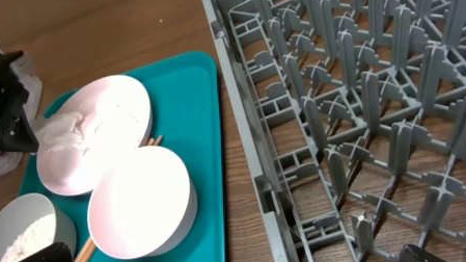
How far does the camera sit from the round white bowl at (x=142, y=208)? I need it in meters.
about 0.379 meters
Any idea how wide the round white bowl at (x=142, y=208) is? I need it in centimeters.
about 11.6 centimeters
